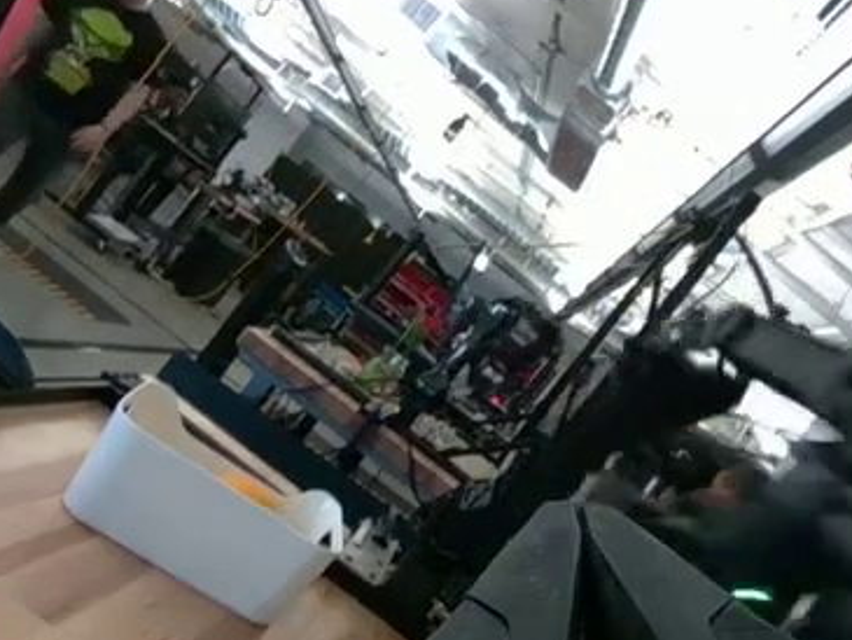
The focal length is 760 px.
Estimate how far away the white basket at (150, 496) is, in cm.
54.9
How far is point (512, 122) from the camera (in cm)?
496.4
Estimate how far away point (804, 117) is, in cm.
246.9
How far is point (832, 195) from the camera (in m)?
3.828
